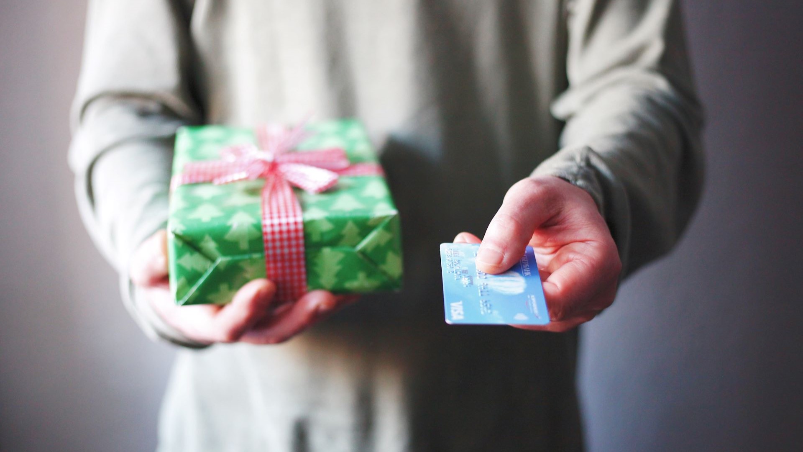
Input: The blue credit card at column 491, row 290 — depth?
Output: 40.1 cm
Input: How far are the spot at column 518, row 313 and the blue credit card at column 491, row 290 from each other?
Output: 1.9 cm
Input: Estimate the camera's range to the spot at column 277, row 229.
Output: 52.8 cm
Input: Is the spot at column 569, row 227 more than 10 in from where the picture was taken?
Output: Yes
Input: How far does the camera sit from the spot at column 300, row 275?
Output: 54.5 cm
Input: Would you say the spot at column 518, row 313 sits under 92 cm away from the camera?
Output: Yes
